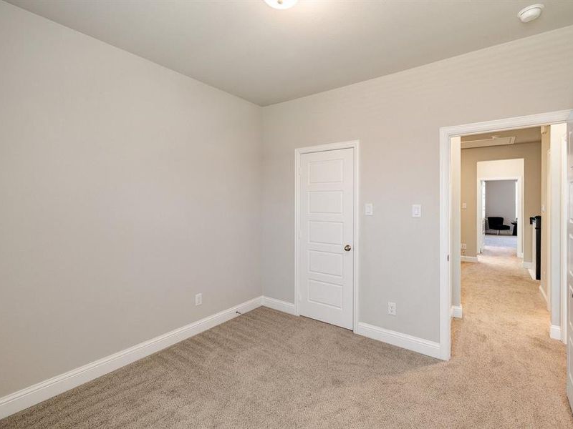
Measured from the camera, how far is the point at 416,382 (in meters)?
2.26

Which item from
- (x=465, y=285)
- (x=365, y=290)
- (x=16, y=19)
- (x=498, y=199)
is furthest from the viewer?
(x=498, y=199)

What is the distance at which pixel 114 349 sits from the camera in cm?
256

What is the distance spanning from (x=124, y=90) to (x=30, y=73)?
2.08 ft

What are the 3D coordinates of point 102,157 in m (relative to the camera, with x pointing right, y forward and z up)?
(-1.53, 2.46, 0.47)

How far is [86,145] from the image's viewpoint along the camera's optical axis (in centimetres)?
236

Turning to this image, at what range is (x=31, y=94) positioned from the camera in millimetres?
2100

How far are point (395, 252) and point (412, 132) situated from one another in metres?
1.20

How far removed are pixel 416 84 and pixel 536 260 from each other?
14.8 ft

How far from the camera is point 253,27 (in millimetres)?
2175

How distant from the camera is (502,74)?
231 centimetres

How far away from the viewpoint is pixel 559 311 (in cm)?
289

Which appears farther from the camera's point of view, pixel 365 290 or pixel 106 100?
pixel 365 290

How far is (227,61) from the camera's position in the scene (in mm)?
2717

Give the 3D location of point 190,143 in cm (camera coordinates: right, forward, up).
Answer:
(-101, 312, 76)

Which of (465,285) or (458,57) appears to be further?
(465,285)

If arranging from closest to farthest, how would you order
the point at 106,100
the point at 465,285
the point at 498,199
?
the point at 106,100, the point at 465,285, the point at 498,199

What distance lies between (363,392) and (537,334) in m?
2.28

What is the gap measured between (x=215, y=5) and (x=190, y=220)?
6.46 feet

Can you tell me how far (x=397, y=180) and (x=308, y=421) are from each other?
2.19m

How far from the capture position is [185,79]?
3051mm

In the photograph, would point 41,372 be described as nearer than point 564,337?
Yes

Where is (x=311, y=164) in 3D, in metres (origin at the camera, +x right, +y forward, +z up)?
(0.31, 3.55, 0.62)
